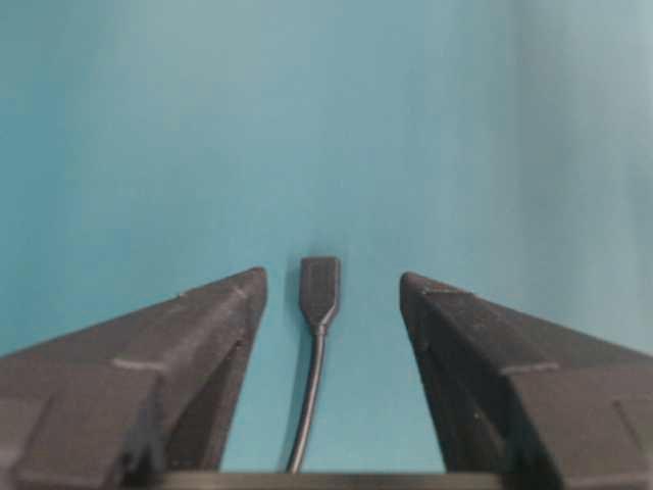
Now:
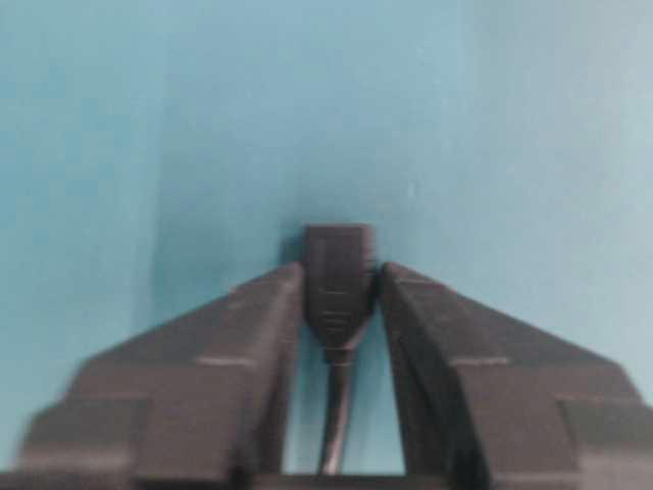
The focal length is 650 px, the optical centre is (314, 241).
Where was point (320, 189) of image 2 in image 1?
[314, 238]
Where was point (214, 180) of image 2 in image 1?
[258, 231]
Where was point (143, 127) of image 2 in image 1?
[223, 204]
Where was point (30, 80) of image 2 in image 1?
[165, 178]
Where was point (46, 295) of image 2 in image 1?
[162, 286]
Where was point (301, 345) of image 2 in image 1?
[299, 319]
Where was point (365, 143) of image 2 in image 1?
[338, 217]
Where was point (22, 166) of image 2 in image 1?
[157, 220]
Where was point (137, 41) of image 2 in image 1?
[223, 163]
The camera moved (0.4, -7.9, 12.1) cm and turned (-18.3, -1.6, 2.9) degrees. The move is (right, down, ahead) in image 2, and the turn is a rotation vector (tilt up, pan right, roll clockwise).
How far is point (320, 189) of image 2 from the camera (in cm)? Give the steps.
Match in image 1: (314, 238)
Lens distortion: small
With the camera's turn undone = (314, 238) rotated by (18.3, 1.6, -2.9) degrees = (327, 22)
Shift in y = 22 - 189 = -167 px
Pixels from centre = 22 - 241 = -219 px
Depth = (focal length * move down - pixels from centre * move ahead) / shift = (650 * (-7.9) - (-219) * 12.1) / (-167) = (-5135 - (-2649.9)) / (-167) = -2485.1 / (-167) = 14.9 cm
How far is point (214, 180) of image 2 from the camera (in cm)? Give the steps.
Match in image 1: (258, 231)
Lens distortion: small
With the camera's turn undone = (258, 231) rotated by (18.3, 1.6, -2.9) degrees = (268, 18)
Shift in y = 18 - 180 = -162 px
Pixels from centre = 18 - 241 = -223 px
Depth = (focal length * move down - pixels from centre * move ahead) / shift = (650 * (-7.9) - (-223) * 12.1) / (-162) = (-5135 - (-2698.3)) / (-162) = -2436.7 / (-162) = 15.0 cm
